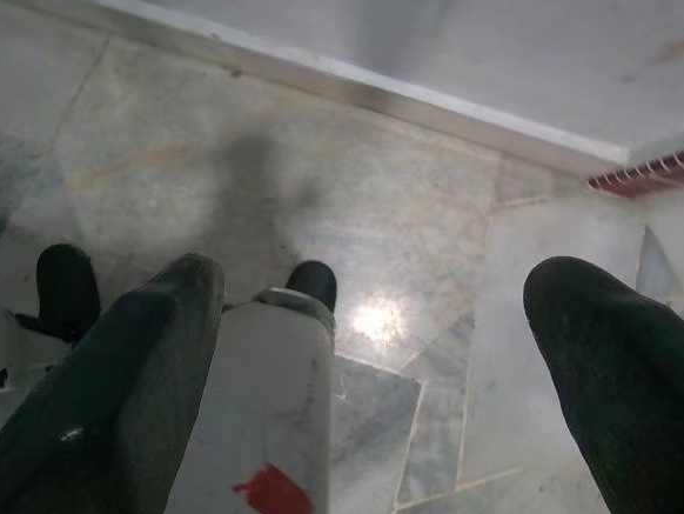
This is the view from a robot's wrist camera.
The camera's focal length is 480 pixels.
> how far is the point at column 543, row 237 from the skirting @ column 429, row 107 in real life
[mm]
around 236 millimeters
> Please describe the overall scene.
The camera looks down at a floor beside the base of a pale wall. Dark gripper fingers extend into view from the lower left and lower right, with a light-coloured cylindrical object between them. Part of a red item is visible at the right edge, and a bright reflection shines near the centre.
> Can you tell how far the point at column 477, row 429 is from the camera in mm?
around 623 millimeters
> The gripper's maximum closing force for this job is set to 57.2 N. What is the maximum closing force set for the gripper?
The maximum closing force is set to 57.2 N.
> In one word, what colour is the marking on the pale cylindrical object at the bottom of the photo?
Red
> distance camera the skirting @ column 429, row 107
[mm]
around 551 millimeters
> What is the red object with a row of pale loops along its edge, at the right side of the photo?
It appears to be a spiral-bound notebook or pad, only partly in view.
